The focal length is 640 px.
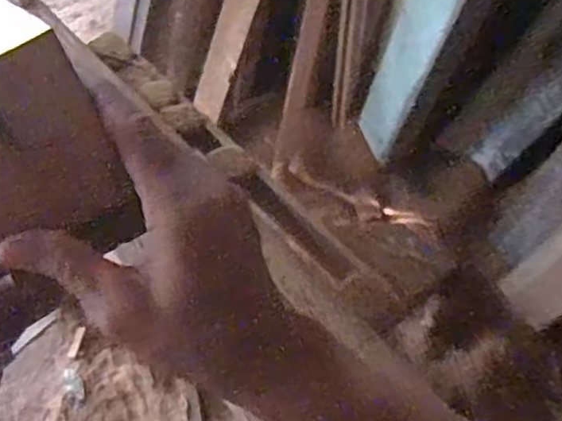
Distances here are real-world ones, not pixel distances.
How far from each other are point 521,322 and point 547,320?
0.194 ft

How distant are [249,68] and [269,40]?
3.06 inches

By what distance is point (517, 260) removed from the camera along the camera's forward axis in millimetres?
1305

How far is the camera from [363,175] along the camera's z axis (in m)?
1.44

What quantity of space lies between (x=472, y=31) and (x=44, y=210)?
3.828 feet

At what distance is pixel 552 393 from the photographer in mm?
1326

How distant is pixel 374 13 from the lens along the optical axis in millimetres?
1203

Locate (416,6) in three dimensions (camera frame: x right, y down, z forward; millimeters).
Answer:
(227, -357, 1135)

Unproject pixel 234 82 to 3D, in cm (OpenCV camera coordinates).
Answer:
(-10.8, -27.8, 135.9)

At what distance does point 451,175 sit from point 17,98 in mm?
1305

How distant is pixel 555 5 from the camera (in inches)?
45.20

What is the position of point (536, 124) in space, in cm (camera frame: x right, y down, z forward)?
(47.8, -16.9, 129.9)

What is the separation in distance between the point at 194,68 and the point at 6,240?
1.13 metres

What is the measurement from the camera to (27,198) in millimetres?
281

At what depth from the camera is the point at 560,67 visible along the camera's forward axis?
1.20m

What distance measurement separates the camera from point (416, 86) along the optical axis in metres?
1.26

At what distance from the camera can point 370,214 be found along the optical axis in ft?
4.72
